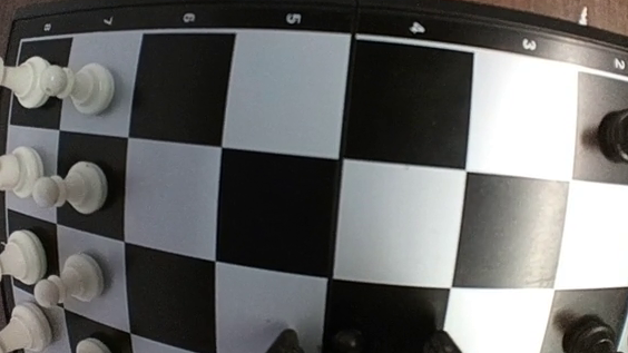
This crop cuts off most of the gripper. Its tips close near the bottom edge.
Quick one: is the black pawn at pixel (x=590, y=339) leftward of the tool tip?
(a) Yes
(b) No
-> b
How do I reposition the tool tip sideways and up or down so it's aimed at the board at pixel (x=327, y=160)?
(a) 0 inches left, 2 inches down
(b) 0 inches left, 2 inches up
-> b
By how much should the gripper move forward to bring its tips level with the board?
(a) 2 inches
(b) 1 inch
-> b
